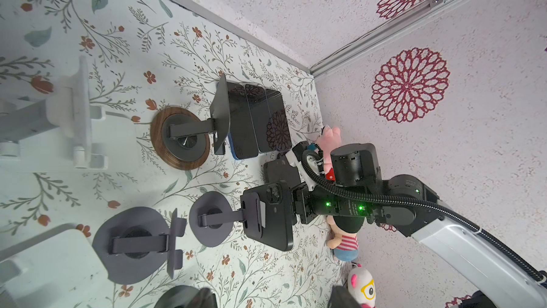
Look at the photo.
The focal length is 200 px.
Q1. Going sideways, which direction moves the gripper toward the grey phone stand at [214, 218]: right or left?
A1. left

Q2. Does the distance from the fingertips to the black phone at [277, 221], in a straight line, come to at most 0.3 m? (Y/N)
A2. Y

